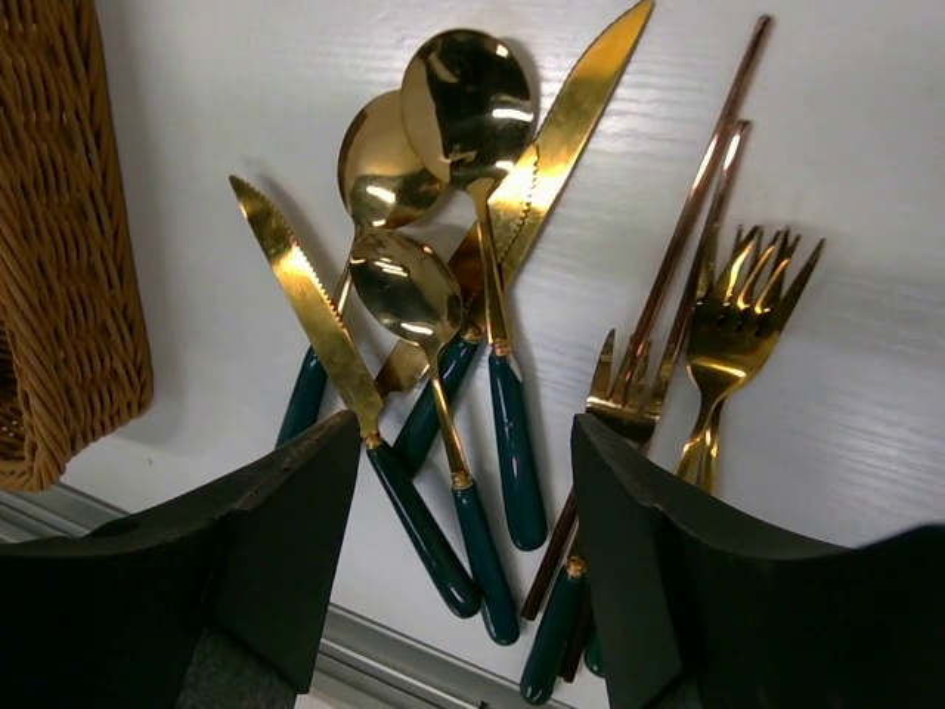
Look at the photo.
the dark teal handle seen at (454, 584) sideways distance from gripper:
0.7 cm to the left
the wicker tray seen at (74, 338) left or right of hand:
left
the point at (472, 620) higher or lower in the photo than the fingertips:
lower
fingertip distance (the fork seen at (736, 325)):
8.8 cm
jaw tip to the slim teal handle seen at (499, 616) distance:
13.4 cm
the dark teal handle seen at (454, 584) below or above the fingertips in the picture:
below
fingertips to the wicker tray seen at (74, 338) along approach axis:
7.8 cm
